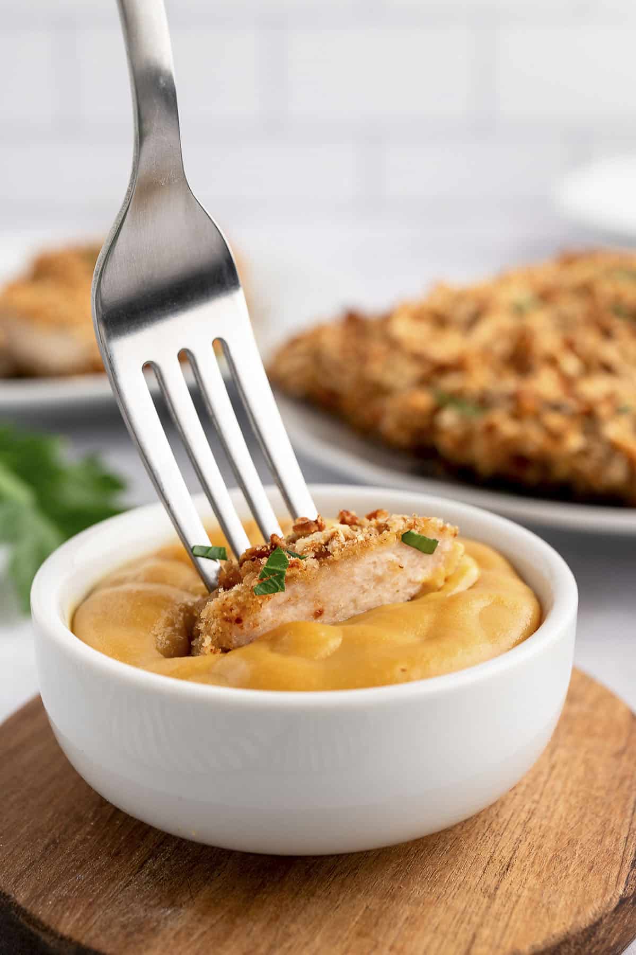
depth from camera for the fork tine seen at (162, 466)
30 cm.
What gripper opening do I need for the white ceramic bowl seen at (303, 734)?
8 cm.
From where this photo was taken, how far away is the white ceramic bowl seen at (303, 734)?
26 cm.
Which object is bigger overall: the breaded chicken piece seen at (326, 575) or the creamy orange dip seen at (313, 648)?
The creamy orange dip.
